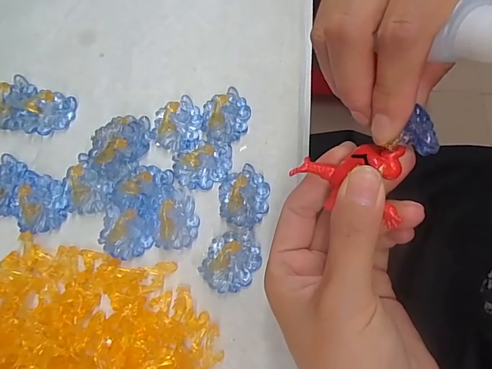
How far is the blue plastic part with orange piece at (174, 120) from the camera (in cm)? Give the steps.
Endpoints: (183, 95), (182, 150)
Physical size: about 3.6 cm
Size in pixels = sqrt((183 - 182)^2 + (150 - 95)^2) = 55 px
Focal length: about 370 px
Depth = focal length * physical size / size in pixels = 370 * 3.6 / 55 = 24.2 cm
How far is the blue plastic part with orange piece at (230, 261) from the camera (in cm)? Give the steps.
Endpoints: (230, 230), (230, 292)
Physical size: about 3.6 cm
Size in pixels = 292 - 230 = 62 px
Depth = focal length * physical size / size in pixels = 370 * 3.6 / 62 = 21.5 cm
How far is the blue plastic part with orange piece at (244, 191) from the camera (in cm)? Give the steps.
Endpoints: (246, 163), (246, 227)
Physical size: about 3.9 cm
Size in pixels = 227 - 163 = 64 px
Depth = focal length * physical size / size in pixels = 370 * 3.9 / 64 = 22.5 cm
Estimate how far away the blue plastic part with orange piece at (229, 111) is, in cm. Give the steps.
Endpoints: (229, 86), (229, 144)
Physical size: about 3.8 cm
Size in pixels = 144 - 86 = 58 px
Depth = focal length * physical size / size in pixels = 370 * 3.8 / 58 = 24.2 cm
